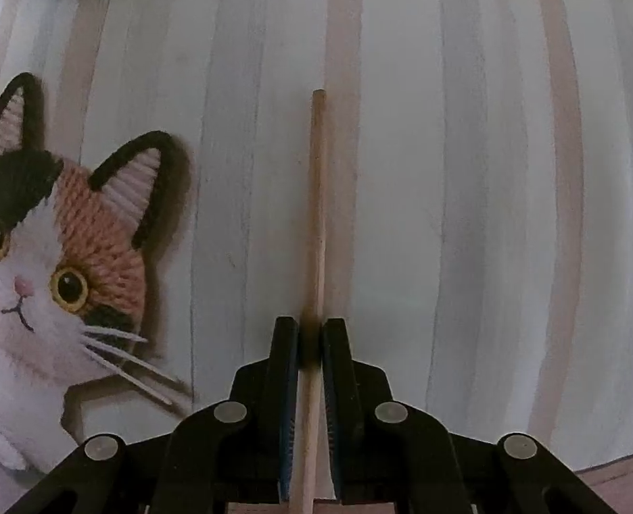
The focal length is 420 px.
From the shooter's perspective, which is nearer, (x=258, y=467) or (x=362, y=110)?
(x=258, y=467)

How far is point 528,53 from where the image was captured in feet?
0.417

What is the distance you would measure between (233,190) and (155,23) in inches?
2.74

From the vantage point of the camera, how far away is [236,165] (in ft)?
0.422

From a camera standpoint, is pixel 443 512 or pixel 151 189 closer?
pixel 443 512

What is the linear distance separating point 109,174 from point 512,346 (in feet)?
0.509

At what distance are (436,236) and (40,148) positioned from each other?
5.77 inches

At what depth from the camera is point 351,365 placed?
3.70 inches

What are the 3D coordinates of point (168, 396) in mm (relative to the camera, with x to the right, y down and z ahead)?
(-52, 50, 135)

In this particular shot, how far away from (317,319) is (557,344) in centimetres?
9.3

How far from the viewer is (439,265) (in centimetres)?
13.3

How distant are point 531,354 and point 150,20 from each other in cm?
18.6

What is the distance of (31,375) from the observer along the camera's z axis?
0.439 ft

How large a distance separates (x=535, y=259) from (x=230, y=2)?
14.3cm

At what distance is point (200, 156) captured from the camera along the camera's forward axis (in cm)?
12.8

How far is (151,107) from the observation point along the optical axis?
4.97 inches

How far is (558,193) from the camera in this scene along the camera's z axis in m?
0.132

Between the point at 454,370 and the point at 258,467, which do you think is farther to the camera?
the point at 454,370

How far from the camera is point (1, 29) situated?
0.121 m

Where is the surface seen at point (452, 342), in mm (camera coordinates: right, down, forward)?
(47, 30, 135)

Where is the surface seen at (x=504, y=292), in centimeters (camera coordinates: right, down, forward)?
(6.6, 1.3, 13.4)
